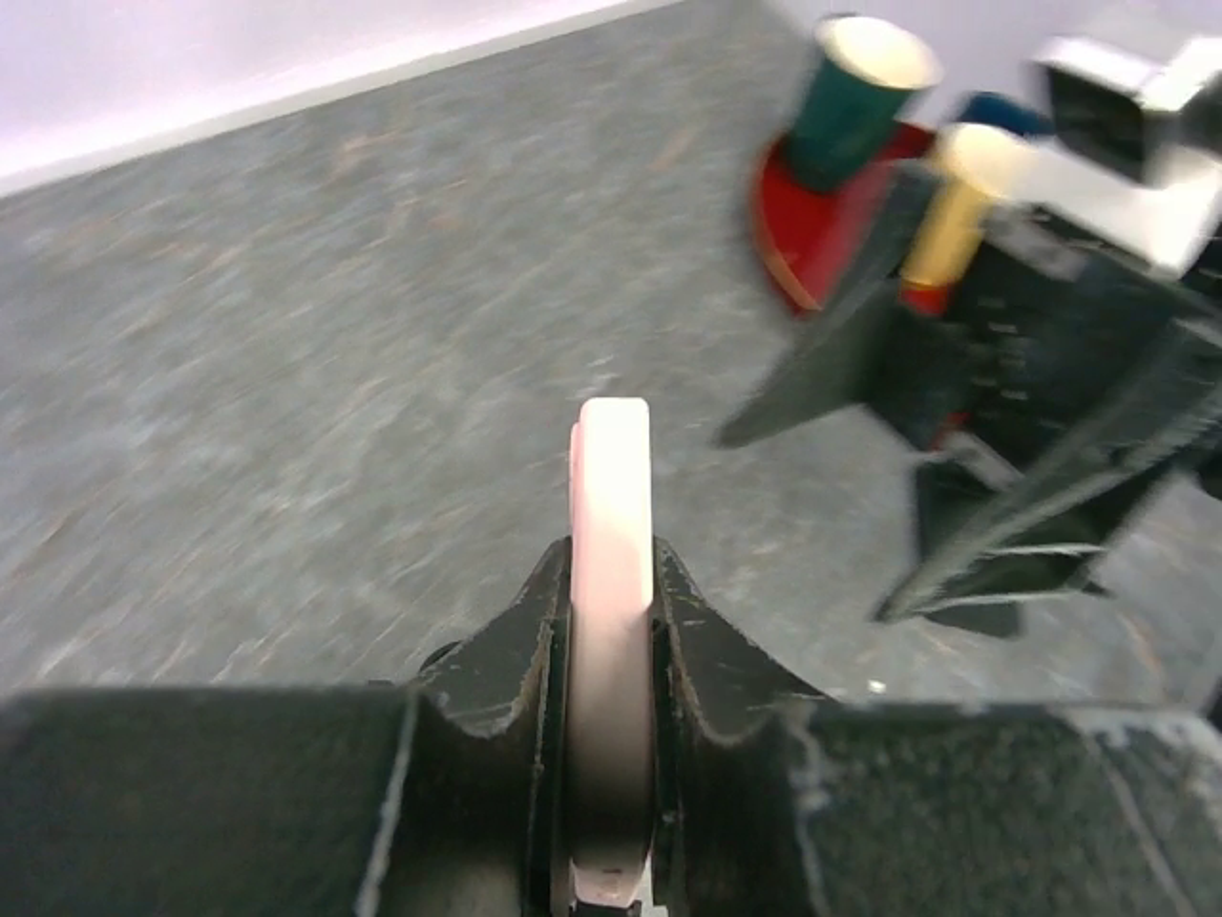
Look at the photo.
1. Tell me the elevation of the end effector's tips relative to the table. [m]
The drop is 0.260 m.
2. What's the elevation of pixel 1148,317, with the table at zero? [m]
Its height is 0.265 m.
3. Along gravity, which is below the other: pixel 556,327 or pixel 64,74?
It's pixel 556,327.
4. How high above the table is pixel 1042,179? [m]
It's 0.261 m up.
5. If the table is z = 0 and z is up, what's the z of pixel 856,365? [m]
Its height is 0.181 m.
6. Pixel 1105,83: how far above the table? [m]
It's 0.302 m up.
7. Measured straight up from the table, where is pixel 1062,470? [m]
Its height is 0.238 m.
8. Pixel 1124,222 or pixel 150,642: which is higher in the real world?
It's pixel 1124,222.
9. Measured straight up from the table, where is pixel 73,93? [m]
It's 0.027 m up.
